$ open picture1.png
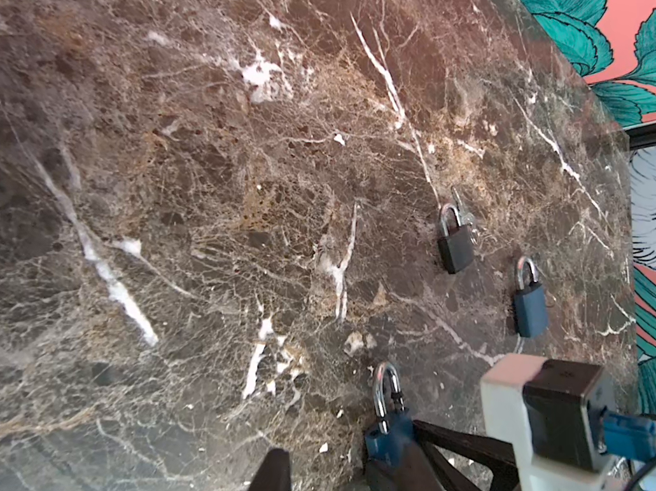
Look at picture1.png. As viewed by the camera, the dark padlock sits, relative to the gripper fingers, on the right.
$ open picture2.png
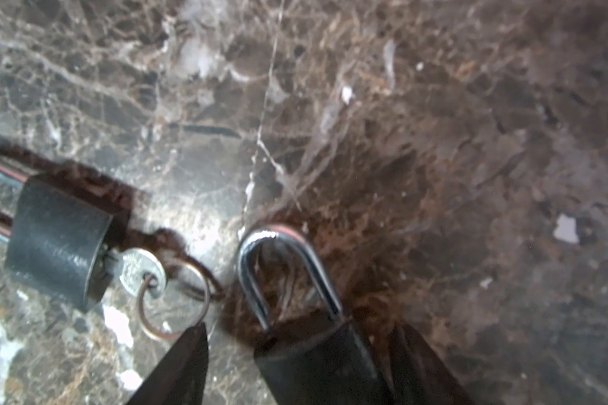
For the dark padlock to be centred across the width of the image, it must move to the right.
